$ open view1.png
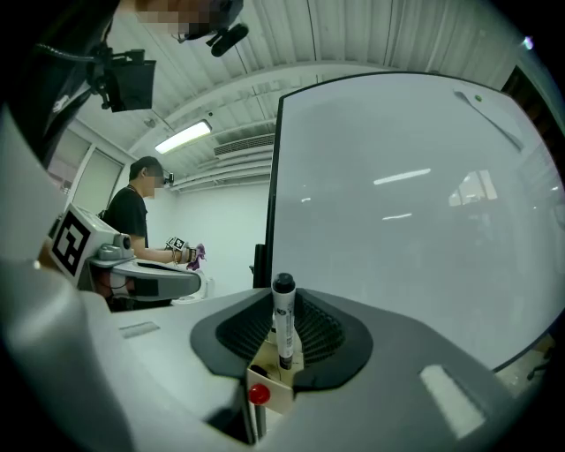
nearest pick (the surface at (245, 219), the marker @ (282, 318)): The marker @ (282, 318)
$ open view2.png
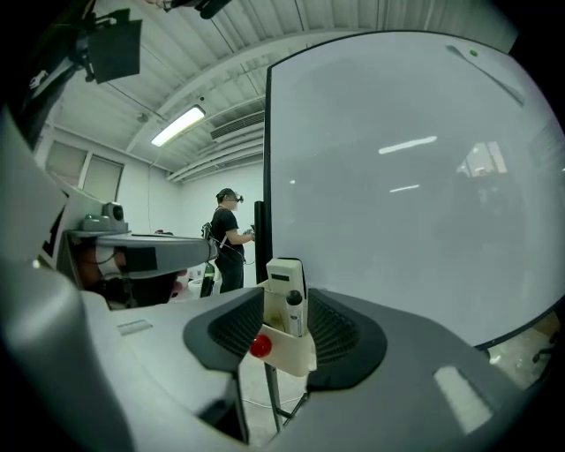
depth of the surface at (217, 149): 229.1cm
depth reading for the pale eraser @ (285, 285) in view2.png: 21.0cm
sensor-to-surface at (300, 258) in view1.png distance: 25.1cm
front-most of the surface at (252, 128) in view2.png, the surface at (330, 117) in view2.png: The surface at (330, 117) in view2.png
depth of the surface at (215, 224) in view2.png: 126.7cm
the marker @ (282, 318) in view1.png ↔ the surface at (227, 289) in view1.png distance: 297.2cm
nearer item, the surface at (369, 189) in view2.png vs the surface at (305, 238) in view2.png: The surface at (369, 189) in view2.png
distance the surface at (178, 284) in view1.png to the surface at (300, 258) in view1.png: 19.9cm
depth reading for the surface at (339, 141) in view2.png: 22.6cm
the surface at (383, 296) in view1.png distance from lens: 17.4cm
